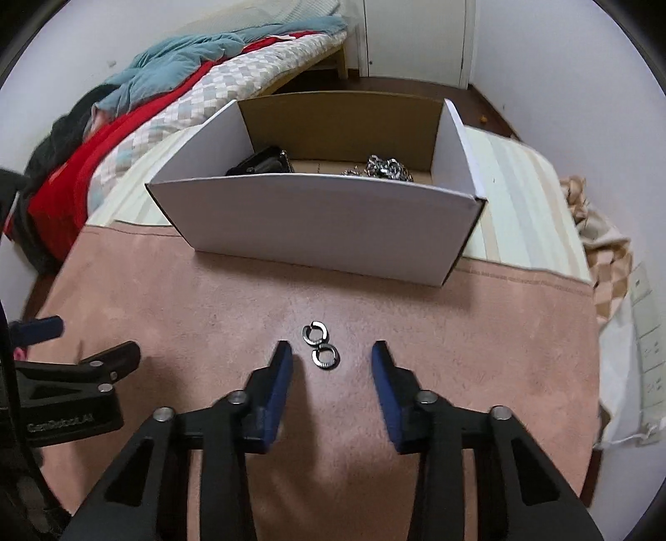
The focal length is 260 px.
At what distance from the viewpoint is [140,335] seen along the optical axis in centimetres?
14.3

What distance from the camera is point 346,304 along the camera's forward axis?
0.471 ft

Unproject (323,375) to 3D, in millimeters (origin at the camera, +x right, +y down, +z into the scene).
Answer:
(-4, 47, 125)

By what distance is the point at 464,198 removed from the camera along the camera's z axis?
8.5 centimetres

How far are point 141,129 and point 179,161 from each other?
1.217 ft

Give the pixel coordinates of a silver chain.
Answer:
(385, 167)

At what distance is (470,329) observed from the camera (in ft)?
0.420

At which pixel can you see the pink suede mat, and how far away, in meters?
(208, 303), 0.152 meters

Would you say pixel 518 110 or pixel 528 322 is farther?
pixel 518 110

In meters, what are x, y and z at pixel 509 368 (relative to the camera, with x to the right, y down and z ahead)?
(0.100, 0.048, 0.113)

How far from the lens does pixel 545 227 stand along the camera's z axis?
15.8cm

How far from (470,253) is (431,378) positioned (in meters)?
0.087

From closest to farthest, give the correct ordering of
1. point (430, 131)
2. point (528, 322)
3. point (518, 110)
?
point (528, 322) < point (430, 131) < point (518, 110)

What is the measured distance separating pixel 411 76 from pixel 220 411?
7.894 feet

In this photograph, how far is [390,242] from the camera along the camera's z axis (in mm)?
120

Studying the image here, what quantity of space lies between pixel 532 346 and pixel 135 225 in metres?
0.351

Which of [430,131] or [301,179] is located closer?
[301,179]

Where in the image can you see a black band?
(259, 165)

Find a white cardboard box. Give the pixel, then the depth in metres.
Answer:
(317, 217), 0.116 metres

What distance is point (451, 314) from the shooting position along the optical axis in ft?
0.439

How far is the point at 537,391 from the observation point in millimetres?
103
